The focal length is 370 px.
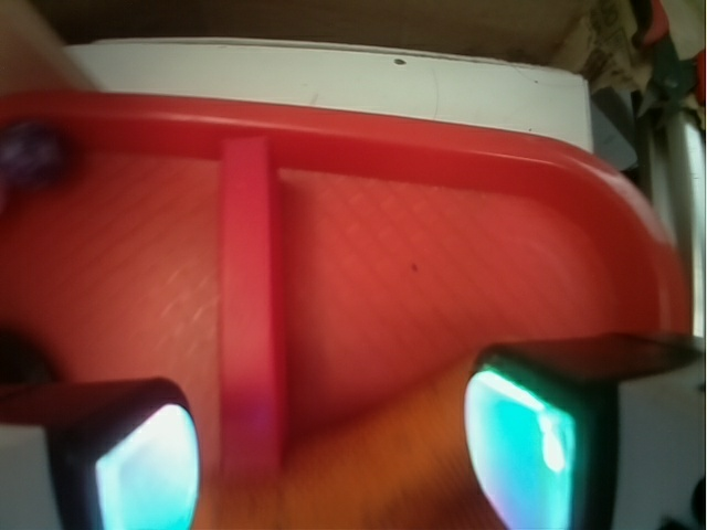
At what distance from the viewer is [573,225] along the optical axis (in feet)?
0.425

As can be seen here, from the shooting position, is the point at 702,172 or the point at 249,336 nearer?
the point at 249,336

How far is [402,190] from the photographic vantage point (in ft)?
0.435

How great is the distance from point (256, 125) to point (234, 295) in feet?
0.193

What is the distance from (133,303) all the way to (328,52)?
0.407 ft

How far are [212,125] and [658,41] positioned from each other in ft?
0.554

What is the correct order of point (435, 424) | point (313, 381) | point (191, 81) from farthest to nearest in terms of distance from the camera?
point (191, 81) > point (313, 381) > point (435, 424)

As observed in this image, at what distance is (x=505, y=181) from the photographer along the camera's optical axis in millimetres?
128

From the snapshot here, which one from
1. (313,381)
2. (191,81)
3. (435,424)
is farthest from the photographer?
(191,81)

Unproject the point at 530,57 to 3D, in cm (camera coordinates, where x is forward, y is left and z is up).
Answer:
(14.7, -8.3, 9.1)

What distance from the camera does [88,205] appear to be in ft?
0.430

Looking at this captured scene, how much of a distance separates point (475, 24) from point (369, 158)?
7.5cm

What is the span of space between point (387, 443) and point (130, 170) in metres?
0.129

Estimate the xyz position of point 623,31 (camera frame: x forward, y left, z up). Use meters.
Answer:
(0.129, -0.115, 0.096)

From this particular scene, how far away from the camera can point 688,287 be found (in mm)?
119

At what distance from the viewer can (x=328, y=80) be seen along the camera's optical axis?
0.144m

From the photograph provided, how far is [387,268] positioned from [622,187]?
86 millimetres

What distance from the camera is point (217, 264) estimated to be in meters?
0.127

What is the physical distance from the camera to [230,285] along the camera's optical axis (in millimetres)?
104

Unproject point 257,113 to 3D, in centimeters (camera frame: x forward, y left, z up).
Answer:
(12.2, 2.6, 5.3)

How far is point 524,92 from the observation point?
0.145m

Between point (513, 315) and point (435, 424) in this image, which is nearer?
point (435, 424)
